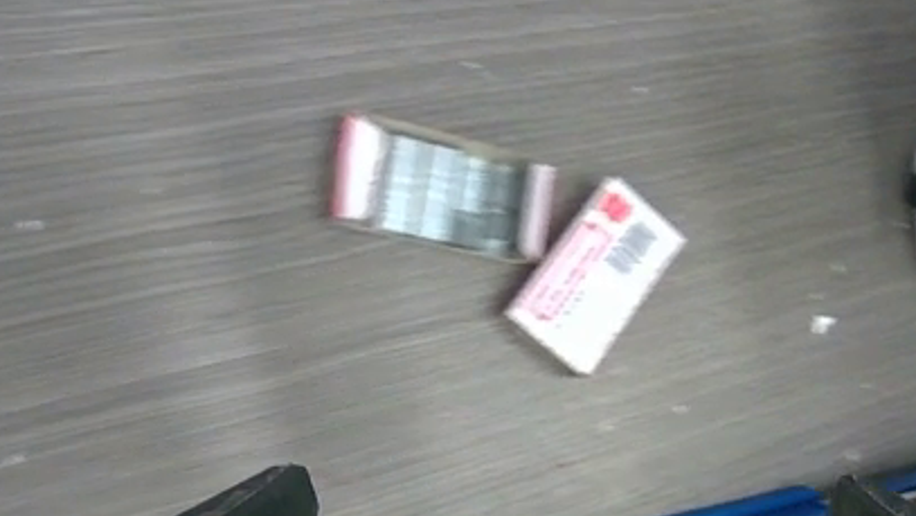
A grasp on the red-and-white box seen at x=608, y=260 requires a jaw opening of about 39 millimeters.
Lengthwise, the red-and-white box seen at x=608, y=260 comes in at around 68 millimeters.
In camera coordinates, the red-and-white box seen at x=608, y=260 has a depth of 335 millimeters.
